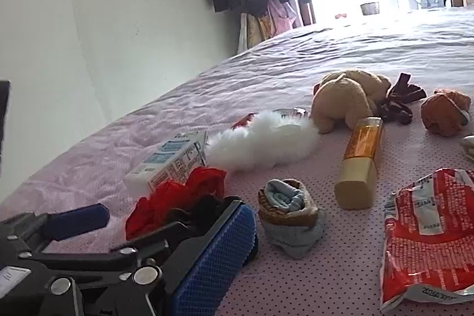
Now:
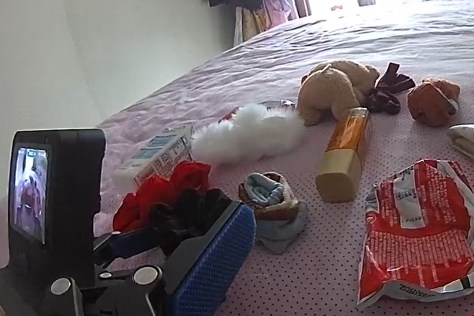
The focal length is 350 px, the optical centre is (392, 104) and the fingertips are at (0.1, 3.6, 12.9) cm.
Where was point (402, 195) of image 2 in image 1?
[420, 202]
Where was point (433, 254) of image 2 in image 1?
[452, 260]
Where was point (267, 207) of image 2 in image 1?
[288, 213]
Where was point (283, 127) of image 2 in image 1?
[298, 134]
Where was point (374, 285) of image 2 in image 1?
[397, 289]
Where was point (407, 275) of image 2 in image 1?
[429, 279]
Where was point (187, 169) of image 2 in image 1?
[203, 174]
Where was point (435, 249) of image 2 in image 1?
[453, 255]
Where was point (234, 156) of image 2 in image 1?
[248, 163]
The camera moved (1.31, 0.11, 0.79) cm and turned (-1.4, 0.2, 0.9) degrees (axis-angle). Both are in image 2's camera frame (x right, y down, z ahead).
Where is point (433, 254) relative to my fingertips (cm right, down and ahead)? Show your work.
In image 1: (452, 260)
Lens distortion: too large to triangulate
Depth ≈ 18.9 cm
Right of the camera ≈ 2.3 cm
Down from the camera ≈ 8.7 cm
From the fingertips = (right, down, depth) - fingertips = (2.3, 8.7, 18.9) - (0.1, 3.6, 12.9) = (2.2, 5.1, 6.0) cm
Would closing now pinch that exact spot? no
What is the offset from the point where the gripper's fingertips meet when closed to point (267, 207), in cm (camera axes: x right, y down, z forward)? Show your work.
In image 1: (288, 213)
Lens distortion: too large to triangulate
Depth ≈ 22.0 cm
Right of the camera ≈ -8.5 cm
Down from the camera ≈ 7.0 cm
From the fingertips = (right, down, depth) - fingertips = (-8.5, 7.0, 22.0) - (0.1, 3.6, 12.9) = (-8.6, 3.4, 9.1) cm
Would closing now pinch that exact spot? no
